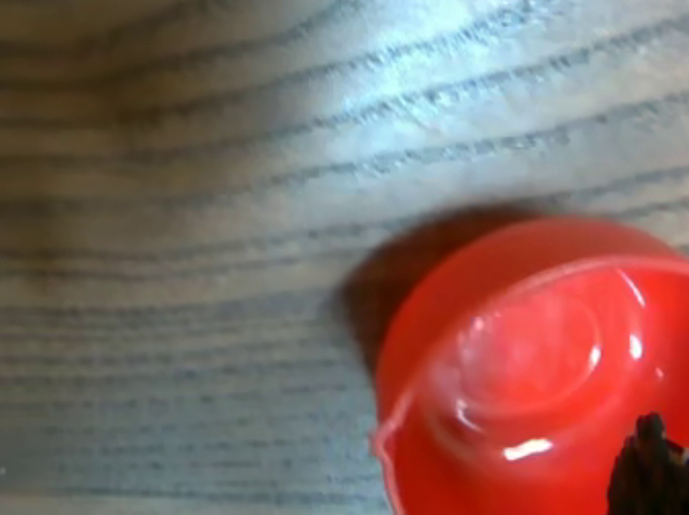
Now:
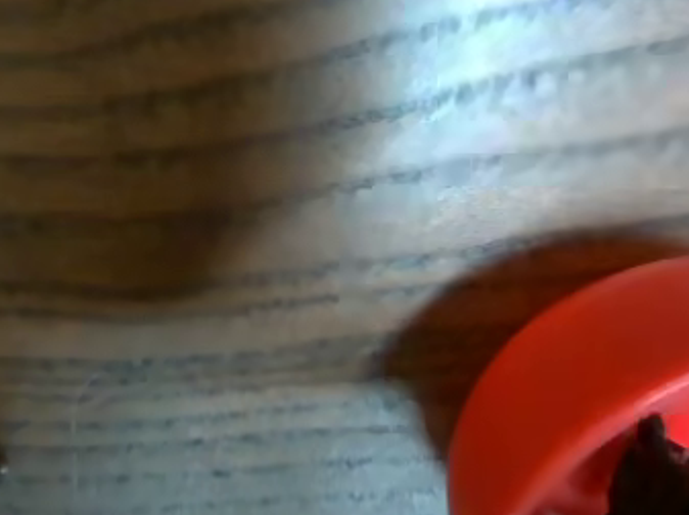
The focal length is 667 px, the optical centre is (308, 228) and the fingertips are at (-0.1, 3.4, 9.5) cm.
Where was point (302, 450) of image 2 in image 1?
[270, 380]
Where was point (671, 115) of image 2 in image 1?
[535, 121]
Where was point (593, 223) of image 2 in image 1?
[483, 201]
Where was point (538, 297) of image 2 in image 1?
[444, 257]
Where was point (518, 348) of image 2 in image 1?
[420, 288]
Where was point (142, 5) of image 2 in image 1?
[148, 45]
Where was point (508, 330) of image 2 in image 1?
[417, 280]
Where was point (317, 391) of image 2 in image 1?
[281, 332]
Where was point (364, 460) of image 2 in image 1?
[319, 387]
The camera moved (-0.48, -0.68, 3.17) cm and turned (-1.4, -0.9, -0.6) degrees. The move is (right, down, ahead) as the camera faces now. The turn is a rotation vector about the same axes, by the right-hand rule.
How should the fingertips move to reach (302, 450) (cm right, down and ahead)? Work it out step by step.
In image 1: (270, 380)
Lens distortion: small
With the camera's turn undone = (270, 380) rotated by (1.4, 0.9, 0.6) degrees = (279, 362)
Disparity in y = 362 - 450 = -88 px
Pixels from centre = 362 - 228 = 134 px
Depth = (focal length * move down - pixels from centre * move ahead) / disparity = (667 * (-0.68) - 134 * 3.17) / (-88) = (-453.56 - 424.78) / (-88) = -878.34 / (-88) = 10.0 cm
Right of the camera = (x - centre x) * depth / focal length = (302 - 308) * 10.0 / 667 = -0.1 cm
Down from the camera = (y - centre y) * depth / focal length = (450 - 228) * 10.0 / 667 = 3.3 cm
From the fingertips = (right, down, depth) - fingertips = (-0.1, 3.3, 10.0) - (-0.1, 3.4, 9.5) = (0.0, -0.1, 0.5) cm
If I closed now, would that point be between the fingertips? yes
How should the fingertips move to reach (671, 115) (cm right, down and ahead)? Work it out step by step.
In image 1: (535, 121)
Lens distortion: small
With the camera's turn undone = (535, 121) rotated by (1.4, 0.9, 0.6) degrees = (549, 106)
Disparity in x = 549 - 671 = -122 px
Pixels from centre = 549 - 308 = 241 px
Depth = (focal length * move right - pixels from centre * move ahead) / disparity = (667 * (-0.48) - 241 * 3.17) / (-122) = (-320.16 - 763.97) / (-122) = -1084.13 / (-122) = 8.9 cm
Right of the camera = (x - centre x) * depth / focal length = (671 - 308) * 8.9 / 667 = 4.8 cm
Down from the camera = (y - centre y) * depth / focal length = (115 - 228) * 8.9 / 667 = -1.5 cm
From the fingertips = (right, down, depth) - fingertips = (4.8, -1.5, 8.9) - (-0.1, 3.4, 9.5) = (4.9, -4.9, -0.6) cm
If I closed now, would that point be between the fingertips? no
